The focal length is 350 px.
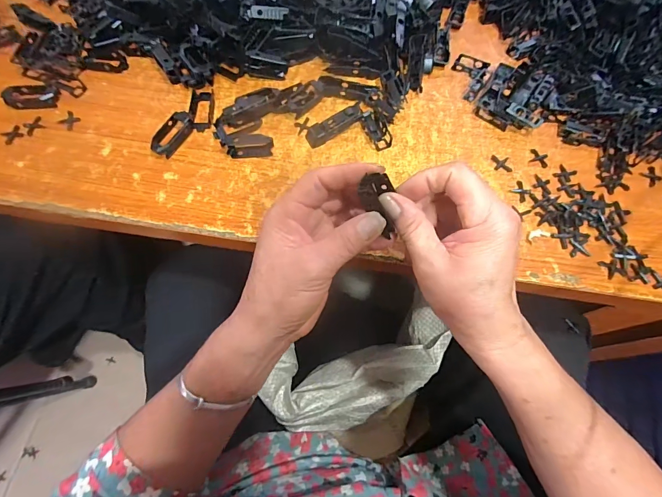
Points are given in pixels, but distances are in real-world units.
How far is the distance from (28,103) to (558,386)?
1.769ft

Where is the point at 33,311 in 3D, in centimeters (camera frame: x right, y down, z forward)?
(-38.1, 7.9, 47.4)

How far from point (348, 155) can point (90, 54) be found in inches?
12.74

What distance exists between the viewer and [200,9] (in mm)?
387

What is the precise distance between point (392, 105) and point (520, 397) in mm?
290

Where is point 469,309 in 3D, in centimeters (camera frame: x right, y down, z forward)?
(8.7, 3.7, 22.0)

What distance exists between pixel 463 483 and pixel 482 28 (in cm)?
54.4

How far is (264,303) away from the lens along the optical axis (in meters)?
0.238

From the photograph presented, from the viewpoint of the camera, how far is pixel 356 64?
39.7 centimetres

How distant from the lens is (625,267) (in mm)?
312

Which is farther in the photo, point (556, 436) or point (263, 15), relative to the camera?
point (263, 15)

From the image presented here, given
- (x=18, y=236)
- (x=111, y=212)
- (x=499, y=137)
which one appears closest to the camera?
(x=111, y=212)

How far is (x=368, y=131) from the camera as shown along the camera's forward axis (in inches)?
14.54

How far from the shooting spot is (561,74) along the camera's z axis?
37.3cm

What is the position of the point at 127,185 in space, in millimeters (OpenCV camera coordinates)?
(-194, -62, 343)

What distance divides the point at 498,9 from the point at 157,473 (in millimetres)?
583

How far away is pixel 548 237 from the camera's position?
1.068 ft

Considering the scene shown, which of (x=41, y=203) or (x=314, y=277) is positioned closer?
(x=314, y=277)

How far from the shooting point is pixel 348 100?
15.14 inches

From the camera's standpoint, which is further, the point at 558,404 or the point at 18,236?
the point at 18,236

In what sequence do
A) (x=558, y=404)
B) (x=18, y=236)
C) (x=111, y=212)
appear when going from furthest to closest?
(x=18, y=236)
(x=111, y=212)
(x=558, y=404)

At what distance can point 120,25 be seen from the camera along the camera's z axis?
39.7 cm

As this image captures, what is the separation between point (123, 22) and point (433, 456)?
0.624 metres
